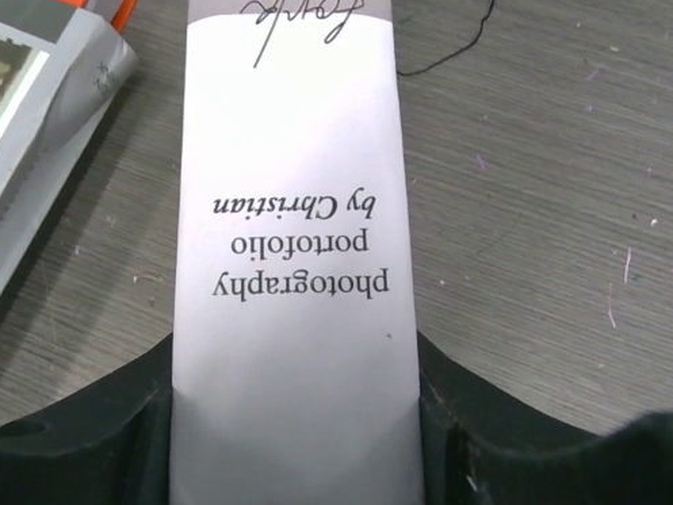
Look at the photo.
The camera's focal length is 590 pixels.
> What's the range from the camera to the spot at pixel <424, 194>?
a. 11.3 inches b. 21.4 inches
a
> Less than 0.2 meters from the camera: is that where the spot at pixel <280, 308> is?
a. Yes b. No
a
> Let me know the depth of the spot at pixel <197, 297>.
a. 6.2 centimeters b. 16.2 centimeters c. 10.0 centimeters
c
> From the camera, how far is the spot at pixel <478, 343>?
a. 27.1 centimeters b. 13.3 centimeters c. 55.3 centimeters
a
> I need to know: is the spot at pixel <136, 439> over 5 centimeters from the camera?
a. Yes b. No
a
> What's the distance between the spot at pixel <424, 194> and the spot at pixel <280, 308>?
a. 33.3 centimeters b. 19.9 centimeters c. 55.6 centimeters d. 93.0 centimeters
b
